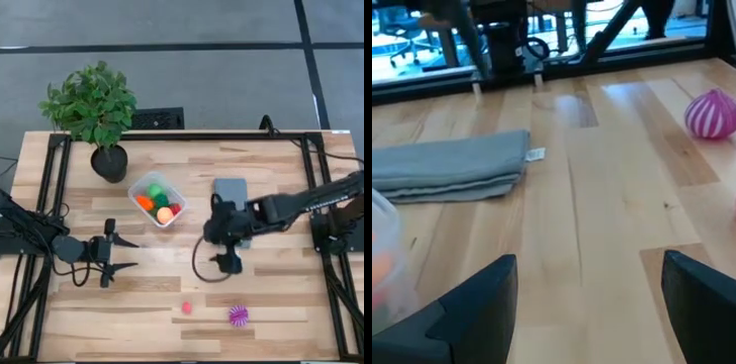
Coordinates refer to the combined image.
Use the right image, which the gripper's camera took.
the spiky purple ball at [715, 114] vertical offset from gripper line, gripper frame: 1.7 cm up
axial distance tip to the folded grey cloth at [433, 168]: 28.1 cm
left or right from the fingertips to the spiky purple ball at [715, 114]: Right
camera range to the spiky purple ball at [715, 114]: 36.3 cm
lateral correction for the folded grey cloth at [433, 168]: Left
